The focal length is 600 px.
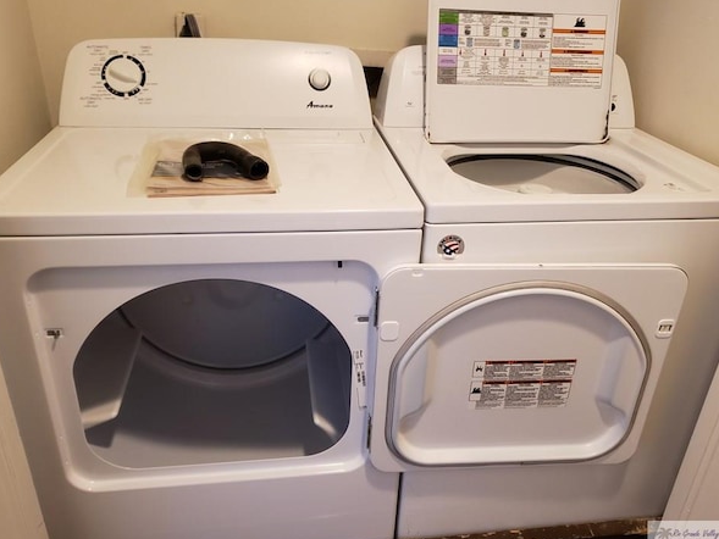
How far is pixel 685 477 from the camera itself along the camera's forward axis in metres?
1.20

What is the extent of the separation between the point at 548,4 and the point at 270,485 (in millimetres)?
1127

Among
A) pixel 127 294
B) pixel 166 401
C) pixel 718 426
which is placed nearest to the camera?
pixel 127 294

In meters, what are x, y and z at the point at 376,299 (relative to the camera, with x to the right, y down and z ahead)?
(0.03, 0.05, 0.99)

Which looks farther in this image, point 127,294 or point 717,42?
point 717,42

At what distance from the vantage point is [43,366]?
0.96 meters

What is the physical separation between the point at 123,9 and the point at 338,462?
3.77 ft

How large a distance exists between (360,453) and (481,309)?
0.37 metres

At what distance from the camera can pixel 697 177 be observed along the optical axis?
1092mm

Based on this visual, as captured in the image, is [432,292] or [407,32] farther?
[407,32]

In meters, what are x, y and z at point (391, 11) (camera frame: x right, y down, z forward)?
(0.08, -0.65, 1.50)

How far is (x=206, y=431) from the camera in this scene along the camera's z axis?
4.27 ft

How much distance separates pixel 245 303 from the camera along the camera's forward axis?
1430mm

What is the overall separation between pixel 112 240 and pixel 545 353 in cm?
74

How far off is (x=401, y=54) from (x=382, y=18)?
273 mm

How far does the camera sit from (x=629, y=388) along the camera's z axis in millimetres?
1103

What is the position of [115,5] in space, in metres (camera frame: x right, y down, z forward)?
(-0.58, -0.62, 1.40)

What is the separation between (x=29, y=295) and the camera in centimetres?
91

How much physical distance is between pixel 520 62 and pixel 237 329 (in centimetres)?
88

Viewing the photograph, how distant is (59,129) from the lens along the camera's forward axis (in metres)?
1.21

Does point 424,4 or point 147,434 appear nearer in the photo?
point 147,434

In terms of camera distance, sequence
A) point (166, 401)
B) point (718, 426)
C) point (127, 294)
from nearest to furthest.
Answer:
point (127, 294)
point (718, 426)
point (166, 401)

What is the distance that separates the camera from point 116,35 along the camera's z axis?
1.44m
